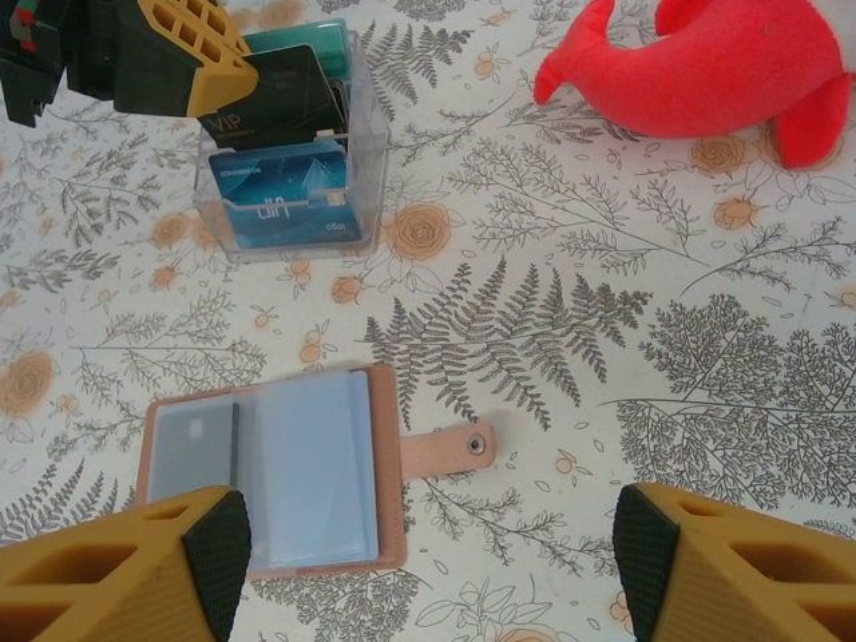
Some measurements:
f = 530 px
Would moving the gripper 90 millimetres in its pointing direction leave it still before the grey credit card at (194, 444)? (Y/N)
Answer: Y
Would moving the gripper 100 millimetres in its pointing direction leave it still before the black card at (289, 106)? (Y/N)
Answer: Y
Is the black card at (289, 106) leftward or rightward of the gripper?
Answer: left
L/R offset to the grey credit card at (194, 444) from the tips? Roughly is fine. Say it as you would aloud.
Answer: left one hundred thirty-five millimetres
